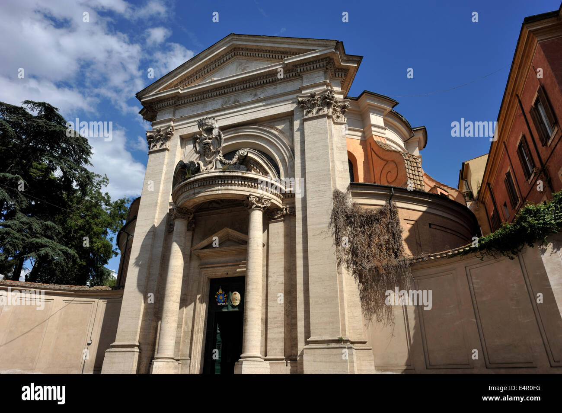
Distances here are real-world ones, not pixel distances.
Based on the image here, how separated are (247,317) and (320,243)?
348cm

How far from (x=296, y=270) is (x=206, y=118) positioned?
7.50 m

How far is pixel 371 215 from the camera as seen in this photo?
13281 mm

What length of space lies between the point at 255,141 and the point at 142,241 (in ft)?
21.4

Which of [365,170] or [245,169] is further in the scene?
[365,170]

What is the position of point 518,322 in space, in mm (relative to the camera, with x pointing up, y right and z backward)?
(-2927, 5979, -8914)

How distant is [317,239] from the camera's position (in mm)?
12359

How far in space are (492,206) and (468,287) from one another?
49.8 feet

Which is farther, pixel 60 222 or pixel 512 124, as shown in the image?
pixel 60 222

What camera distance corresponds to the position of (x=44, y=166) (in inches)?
959

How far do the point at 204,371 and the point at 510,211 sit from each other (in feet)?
57.2

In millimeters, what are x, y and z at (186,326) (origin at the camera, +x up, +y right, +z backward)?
(-4528, -3571, -13391)

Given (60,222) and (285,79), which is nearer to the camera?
(285,79)

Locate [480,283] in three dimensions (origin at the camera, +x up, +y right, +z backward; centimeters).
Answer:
(-216, 559, -992)

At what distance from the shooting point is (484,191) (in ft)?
78.5

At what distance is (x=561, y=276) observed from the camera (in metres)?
8.08

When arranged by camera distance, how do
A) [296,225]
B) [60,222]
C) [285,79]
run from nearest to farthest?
[296,225], [285,79], [60,222]

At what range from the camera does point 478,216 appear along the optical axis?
982 inches

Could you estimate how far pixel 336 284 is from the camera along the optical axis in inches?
452

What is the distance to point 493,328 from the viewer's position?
9.41m

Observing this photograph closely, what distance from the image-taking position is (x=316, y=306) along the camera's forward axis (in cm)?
1141

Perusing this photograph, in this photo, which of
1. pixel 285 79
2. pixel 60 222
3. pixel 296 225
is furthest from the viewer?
pixel 60 222

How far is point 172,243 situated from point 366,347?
8046 mm
